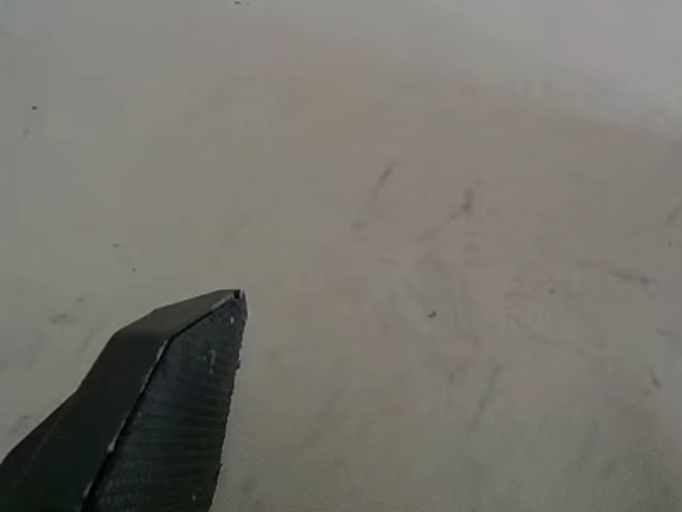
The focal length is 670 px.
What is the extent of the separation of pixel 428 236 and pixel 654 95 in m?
0.13

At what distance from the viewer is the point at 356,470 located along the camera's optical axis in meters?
0.11

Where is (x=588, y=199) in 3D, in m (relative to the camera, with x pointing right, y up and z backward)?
(0.068, 0.015, -0.174)

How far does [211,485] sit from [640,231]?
12.7cm

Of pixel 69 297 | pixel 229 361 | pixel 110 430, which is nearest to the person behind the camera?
pixel 110 430

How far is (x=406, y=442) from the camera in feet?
0.37

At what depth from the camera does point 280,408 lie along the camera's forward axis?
4.52 inches

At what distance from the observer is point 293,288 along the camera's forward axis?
13.8 centimetres

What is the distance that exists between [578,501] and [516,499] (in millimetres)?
11

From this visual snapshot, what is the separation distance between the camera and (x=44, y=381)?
115 mm

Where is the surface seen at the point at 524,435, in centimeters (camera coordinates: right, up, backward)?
(3.3, -3.2, -11.5)

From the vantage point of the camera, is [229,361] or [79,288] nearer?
[229,361]

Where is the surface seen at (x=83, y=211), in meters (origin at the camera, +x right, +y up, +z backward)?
(-0.056, 0.010, -0.149)

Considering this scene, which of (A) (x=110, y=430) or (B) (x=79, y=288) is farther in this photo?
(B) (x=79, y=288)

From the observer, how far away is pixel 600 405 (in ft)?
0.40

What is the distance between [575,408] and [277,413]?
0.06 meters

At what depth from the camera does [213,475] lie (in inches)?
3.67

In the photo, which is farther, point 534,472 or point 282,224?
point 282,224

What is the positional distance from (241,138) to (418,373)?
3.37 inches

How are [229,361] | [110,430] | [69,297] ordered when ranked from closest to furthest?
[110,430] < [229,361] < [69,297]

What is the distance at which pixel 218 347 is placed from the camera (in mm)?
95

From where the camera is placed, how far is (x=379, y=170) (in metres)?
0.17

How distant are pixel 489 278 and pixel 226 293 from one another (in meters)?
0.07
